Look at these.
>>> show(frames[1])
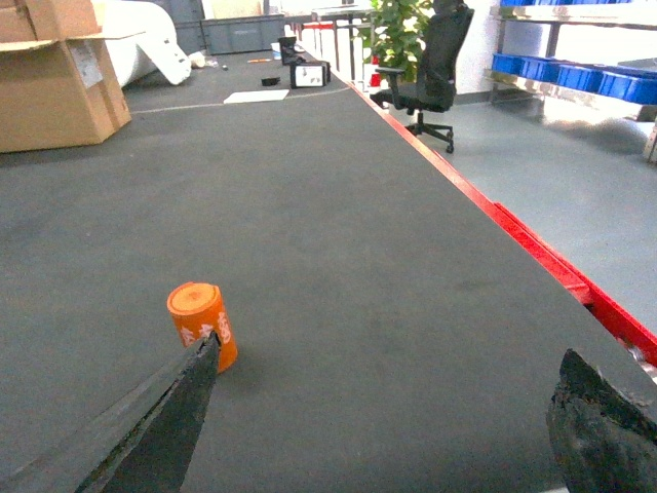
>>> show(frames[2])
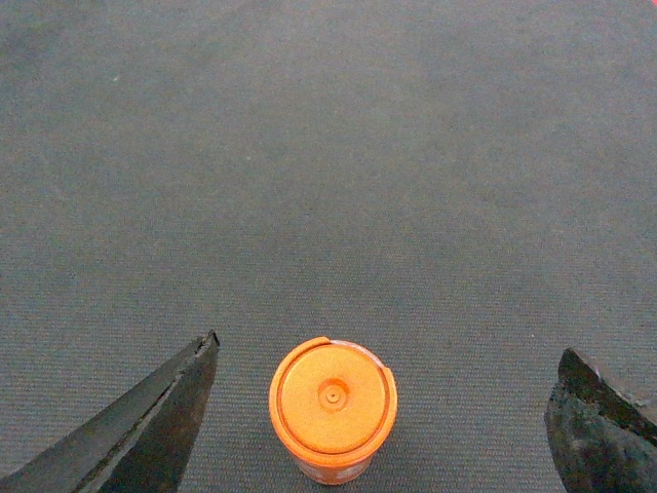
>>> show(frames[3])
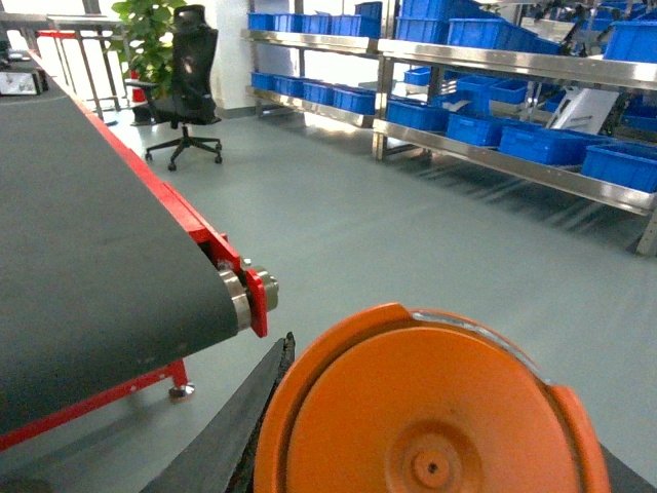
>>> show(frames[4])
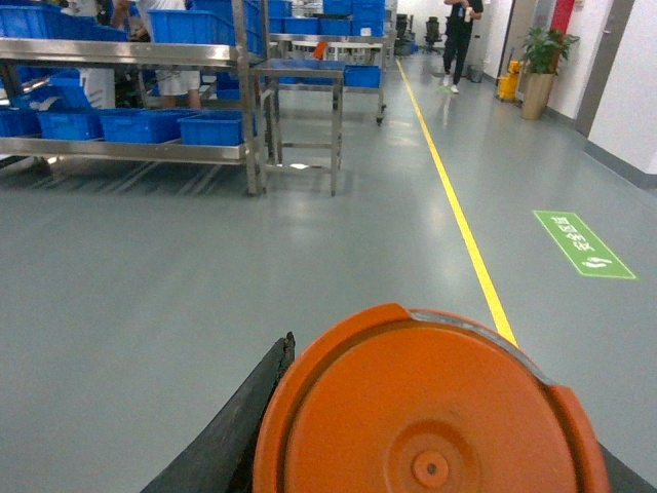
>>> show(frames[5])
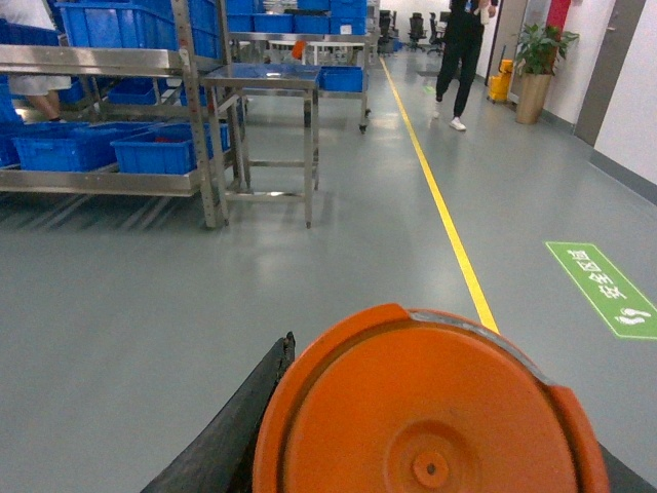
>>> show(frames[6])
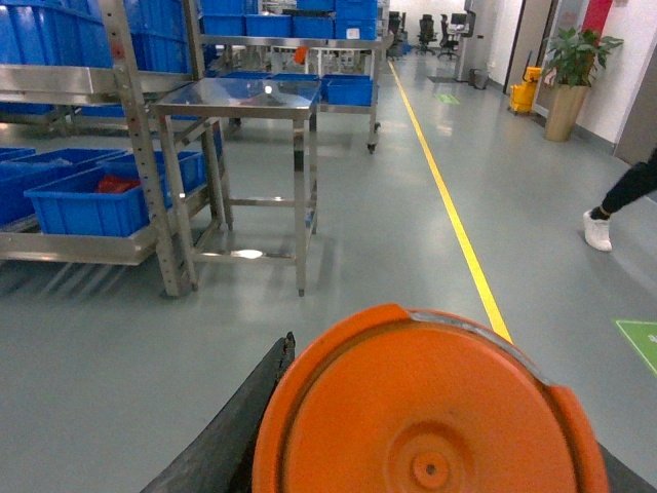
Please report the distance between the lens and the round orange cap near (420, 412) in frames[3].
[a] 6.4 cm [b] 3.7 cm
[a] 6.4 cm
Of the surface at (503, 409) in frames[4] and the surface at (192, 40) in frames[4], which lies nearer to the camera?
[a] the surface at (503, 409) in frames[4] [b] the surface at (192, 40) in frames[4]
[a] the surface at (503, 409) in frames[4]
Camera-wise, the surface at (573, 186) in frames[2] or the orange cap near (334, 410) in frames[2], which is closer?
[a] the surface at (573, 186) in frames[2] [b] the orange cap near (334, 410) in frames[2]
[b] the orange cap near (334, 410) in frames[2]
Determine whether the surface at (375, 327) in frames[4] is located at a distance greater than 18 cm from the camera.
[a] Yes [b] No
[b] No
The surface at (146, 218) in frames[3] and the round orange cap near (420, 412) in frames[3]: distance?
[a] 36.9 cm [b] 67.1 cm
[b] 67.1 cm
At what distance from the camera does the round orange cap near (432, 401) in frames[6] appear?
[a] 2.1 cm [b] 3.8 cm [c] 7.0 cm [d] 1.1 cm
[c] 7.0 cm
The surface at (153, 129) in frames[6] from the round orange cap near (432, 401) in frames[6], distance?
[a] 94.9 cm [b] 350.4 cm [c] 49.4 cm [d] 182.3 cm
[d] 182.3 cm
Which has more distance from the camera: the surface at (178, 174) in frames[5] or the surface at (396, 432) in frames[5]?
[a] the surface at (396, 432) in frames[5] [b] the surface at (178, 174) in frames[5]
[b] the surface at (178, 174) in frames[5]
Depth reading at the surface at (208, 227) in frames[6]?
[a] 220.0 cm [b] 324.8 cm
[a] 220.0 cm
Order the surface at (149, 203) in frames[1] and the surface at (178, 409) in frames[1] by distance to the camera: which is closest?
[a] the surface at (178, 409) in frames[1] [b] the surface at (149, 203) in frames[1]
[a] the surface at (178, 409) in frames[1]
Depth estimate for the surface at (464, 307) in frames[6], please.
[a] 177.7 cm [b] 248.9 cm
[a] 177.7 cm
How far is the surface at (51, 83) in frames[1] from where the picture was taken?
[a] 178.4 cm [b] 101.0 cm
[b] 101.0 cm
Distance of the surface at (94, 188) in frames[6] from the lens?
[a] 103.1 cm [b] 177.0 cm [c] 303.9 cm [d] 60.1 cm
[b] 177.0 cm
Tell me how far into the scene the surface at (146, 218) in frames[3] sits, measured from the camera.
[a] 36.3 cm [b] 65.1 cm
[b] 65.1 cm
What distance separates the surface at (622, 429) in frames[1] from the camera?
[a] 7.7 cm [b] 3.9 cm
[a] 7.7 cm
